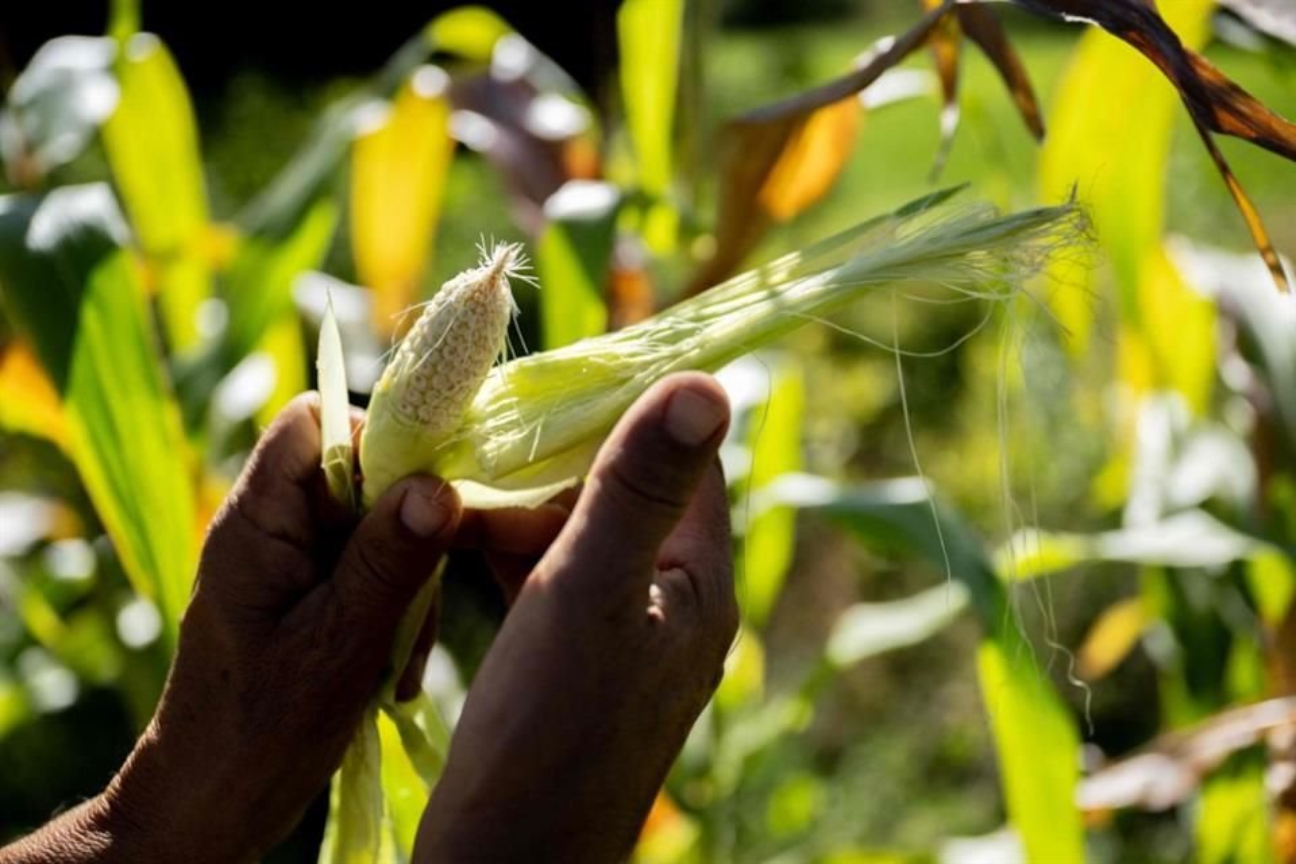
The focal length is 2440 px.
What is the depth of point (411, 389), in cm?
77.1
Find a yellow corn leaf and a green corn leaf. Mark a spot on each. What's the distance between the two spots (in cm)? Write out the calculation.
Yellow corn leaf: pixel (400, 193), depth ≈ 147.1 cm
Green corn leaf: pixel (162, 178), depth ≈ 139.0 cm
Offset in the image plane ≈ 12.7 cm
Depth offset = 147.1 − 139.0 = 8.1 cm
Total distance = √(offset in the image plane² + depth offset²) = √(12.7² + 8.1²) = 15.1 cm
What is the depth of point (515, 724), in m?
0.693
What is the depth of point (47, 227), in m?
1.081
